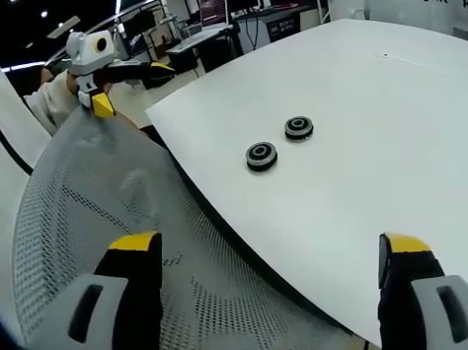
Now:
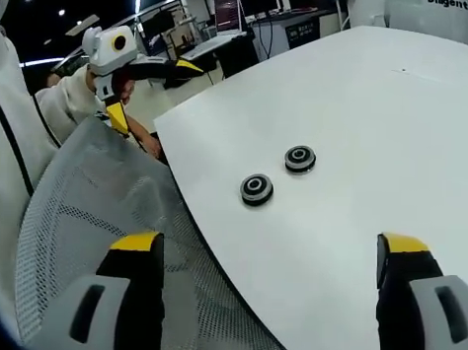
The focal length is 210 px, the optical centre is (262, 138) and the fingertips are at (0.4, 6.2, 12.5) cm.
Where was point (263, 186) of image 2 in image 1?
[267, 152]
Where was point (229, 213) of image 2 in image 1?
[236, 181]
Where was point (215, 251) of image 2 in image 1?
[226, 217]
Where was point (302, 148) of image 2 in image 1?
[301, 118]
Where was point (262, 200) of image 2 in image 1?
[267, 165]
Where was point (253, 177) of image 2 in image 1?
[258, 145]
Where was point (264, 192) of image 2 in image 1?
[269, 158]
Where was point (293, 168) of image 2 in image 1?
[293, 135]
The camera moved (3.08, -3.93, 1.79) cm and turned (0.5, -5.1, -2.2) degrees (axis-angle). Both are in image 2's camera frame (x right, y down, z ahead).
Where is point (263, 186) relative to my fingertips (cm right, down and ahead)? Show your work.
Match in image 1: (267, 152)
Lens distortion: small
Corrected for the turn = (267, 152) rotated by (-0.5, 5.1, 2.2) degrees = (285, 154)
Shift in y = 154 - 186 = -32 px
Pixels from centre = 154 - 138 = 16 px
Depth = (focal length * move down - pixels from centre * move ahead) / shift = (210 * (-3.93) - 16 * 1.79) / (-32) = (-825.3 - 28.64) / (-32) = -853.94 / (-32) = 26.7 cm
Right of the camera ≈ 0.0 cm
Down from the camera ≈ 6.2 cm
From the fingertips = (right, down, depth) - fingertips = (0.0, 6.2, 26.7) - (0.4, 6.2, 12.5) = (-0.4, 0.0, 14.2) cm
Between the fingers? no
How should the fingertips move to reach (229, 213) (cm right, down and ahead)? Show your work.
Match in image 1: (236, 181)
Lens distortion: too large to triangulate
Estimated depth ≈ 26.1 cm
Right of the camera ≈ -4.4 cm
Down from the camera ≈ 9.8 cm
From the fingertips = (right, down, depth) - fingertips = (-4.4, 9.8, 26.1) - (0.4, 6.2, 12.5) = (-4.8, 3.6, 13.6) cm
Between the fingers? no
